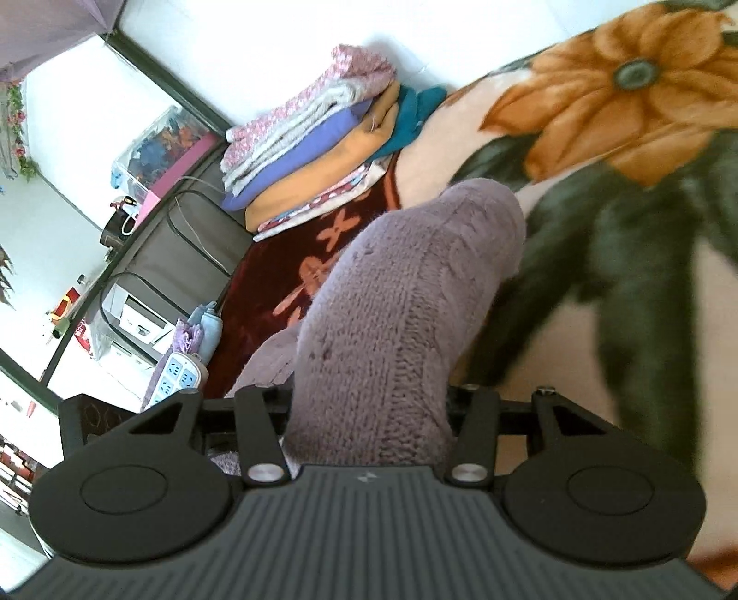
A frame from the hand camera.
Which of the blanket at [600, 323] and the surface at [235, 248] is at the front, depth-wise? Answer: The blanket at [600, 323].
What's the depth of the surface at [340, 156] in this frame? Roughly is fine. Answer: Approx. 61 cm.
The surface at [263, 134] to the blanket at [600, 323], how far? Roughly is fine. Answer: Approx. 73 cm.
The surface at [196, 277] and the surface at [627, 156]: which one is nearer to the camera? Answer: The surface at [627, 156].
